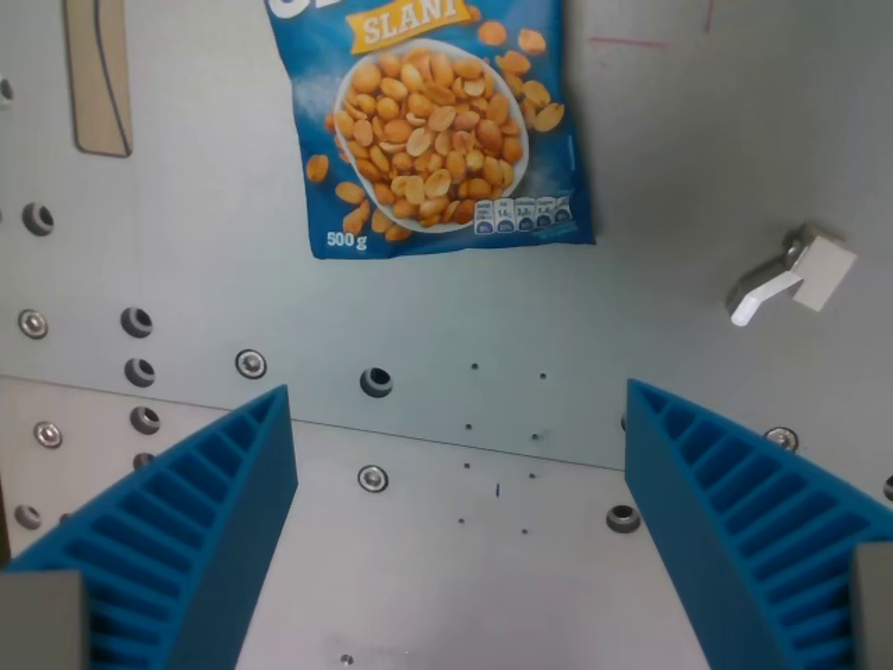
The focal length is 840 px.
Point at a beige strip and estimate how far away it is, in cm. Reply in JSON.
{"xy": [98, 76], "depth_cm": 50.6}
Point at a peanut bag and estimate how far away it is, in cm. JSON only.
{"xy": [433, 119], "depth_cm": 44.0}
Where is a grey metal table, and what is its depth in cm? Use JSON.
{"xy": [656, 154], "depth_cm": 46.7}
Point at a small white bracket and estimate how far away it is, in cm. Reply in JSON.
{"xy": [793, 274], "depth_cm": 45.8}
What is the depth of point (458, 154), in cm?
44.8
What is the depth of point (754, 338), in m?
0.508
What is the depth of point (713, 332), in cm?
51.0
